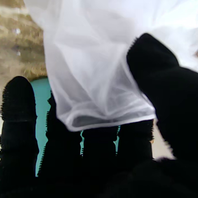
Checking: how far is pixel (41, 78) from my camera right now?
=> The camera is 0.214 m from pixel (41, 78).
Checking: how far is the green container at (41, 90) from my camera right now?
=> The camera is 0.204 m from the green container at (41, 90).
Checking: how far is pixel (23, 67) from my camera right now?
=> The camera is 0.175 m from pixel (23, 67).
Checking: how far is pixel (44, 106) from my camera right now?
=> The camera is 0.197 m from pixel (44, 106).
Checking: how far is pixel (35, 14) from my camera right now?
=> The camera is 0.101 m from pixel (35, 14).
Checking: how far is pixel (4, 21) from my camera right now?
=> The camera is 0.103 m from pixel (4, 21).
